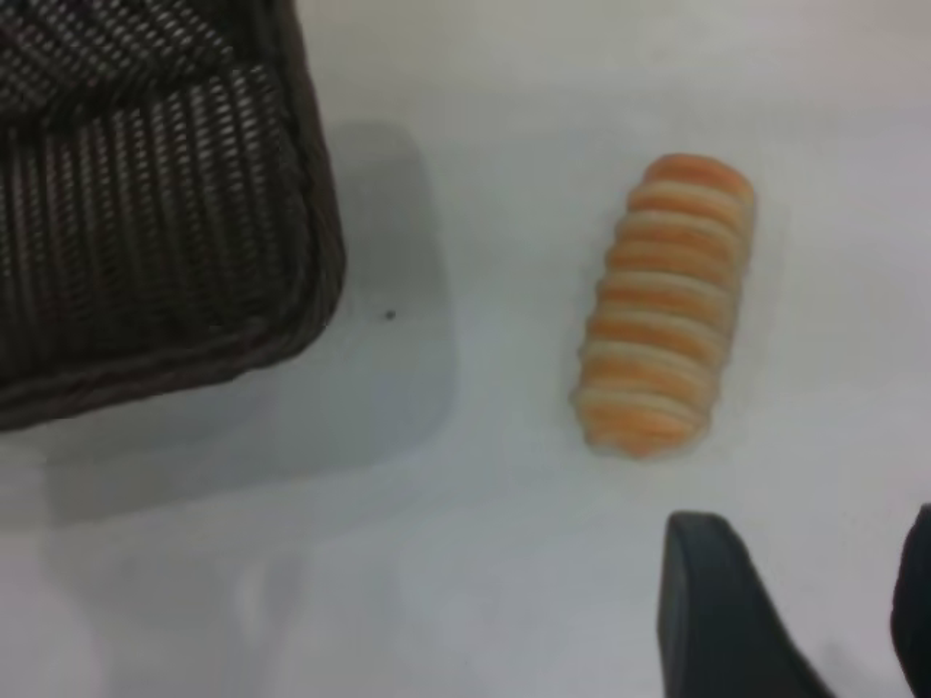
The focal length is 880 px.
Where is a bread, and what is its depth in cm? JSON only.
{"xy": [668, 306], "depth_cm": 38.4}
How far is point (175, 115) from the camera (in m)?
0.472
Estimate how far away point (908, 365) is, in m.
0.395
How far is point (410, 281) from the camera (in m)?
0.469
